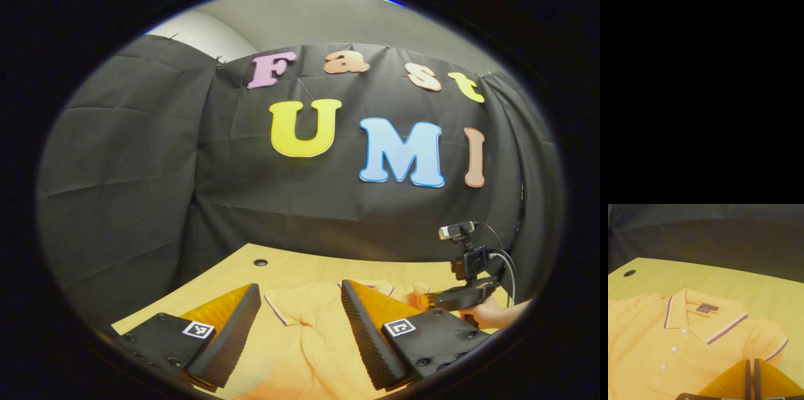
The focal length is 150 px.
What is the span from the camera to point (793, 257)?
0.32m

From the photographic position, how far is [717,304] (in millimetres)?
299

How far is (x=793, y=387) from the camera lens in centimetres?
7.3

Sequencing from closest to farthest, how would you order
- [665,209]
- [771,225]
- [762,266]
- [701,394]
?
1. [701,394]
2. [771,225]
3. [762,266]
4. [665,209]

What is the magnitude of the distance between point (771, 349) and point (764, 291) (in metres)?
0.19

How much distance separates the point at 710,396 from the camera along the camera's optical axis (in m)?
0.08

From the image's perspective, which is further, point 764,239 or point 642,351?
point 764,239

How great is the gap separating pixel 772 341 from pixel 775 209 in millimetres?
357

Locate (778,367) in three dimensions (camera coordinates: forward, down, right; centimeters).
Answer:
(16.6, 11.1, 9.7)

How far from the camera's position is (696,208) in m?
0.37

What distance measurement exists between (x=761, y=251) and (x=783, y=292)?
14.9cm

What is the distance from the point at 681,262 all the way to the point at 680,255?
3.3 cm

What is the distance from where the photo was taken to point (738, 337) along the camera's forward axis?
0.748 feet

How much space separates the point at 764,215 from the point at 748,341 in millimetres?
350

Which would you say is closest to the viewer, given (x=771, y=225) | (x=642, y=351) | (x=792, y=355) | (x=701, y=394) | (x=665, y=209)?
(x=701, y=394)

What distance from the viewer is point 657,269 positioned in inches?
19.26

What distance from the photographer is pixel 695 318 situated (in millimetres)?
267

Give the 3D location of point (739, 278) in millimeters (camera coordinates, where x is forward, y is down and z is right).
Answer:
(385, -75, 93)

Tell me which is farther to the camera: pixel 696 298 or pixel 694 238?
pixel 694 238

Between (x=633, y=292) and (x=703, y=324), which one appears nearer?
(x=703, y=324)

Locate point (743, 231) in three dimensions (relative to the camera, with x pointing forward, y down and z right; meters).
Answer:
(0.343, -0.224, 0.092)

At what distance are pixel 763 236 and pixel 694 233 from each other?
225mm

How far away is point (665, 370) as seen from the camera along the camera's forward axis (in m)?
0.19
